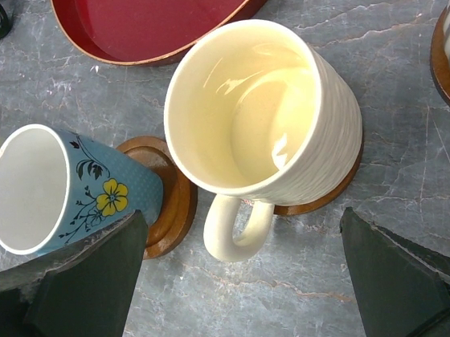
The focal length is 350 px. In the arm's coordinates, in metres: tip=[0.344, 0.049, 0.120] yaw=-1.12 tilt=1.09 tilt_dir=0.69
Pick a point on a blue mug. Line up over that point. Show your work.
Blue mug: pixel (98, 182)
Where the gripper would land: (306, 224)
Gap right in the picture ~ -0.108 m
Gap up in the picture ~ 0.025 m
Picture right, in the arm's axes = (cos(yaw), sin(yaw)) = (cos(-1.12), sin(-1.12)) = (0.436, -0.900)
Picture up, in the arm's axes = (-sin(yaw), cos(yaw)) = (0.900, 0.436)
Move = gap right * picture right + gap up * picture up = -0.108 * (0.436, -0.900) + 0.025 * (0.900, 0.436) = (-0.025, 0.108) m
Goal = tip + move = (0.344, 0.049) + (-0.025, 0.108) = (0.319, 0.157) m
Length of the move = sqrt((-0.025)**2 + 0.108**2) = 0.111 m
Lined up before moving (within 0.02 m)? 0.111 >= 0.02, so no
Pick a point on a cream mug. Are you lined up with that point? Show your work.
Cream mug: pixel (263, 118)
Where the gripper would land: (306, 224)
Gap right in the picture ~ -0.025 m
Gap up in the picture ~ 0.077 m
Picture right, in the arm's axes = (cos(yaw), sin(yaw)) = (cos(-1.12), sin(-1.12)) = (0.436, -0.900)
Picture up, in the arm's axes = (-sin(yaw), cos(yaw)) = (0.900, 0.436)
Move = gap right * picture right + gap up * picture up = -0.025 * (0.436, -0.900) + 0.077 * (0.900, 0.436) = (0.058, 0.056) m
Goal = tip + move = (0.344, 0.049) + (0.058, 0.056) = (0.402, 0.105) m
Length of the move = sqrt(0.058**2 + 0.056**2) = 0.081 m
Lined up (within 0.02 m)? 0.081 >= 0.02, so no
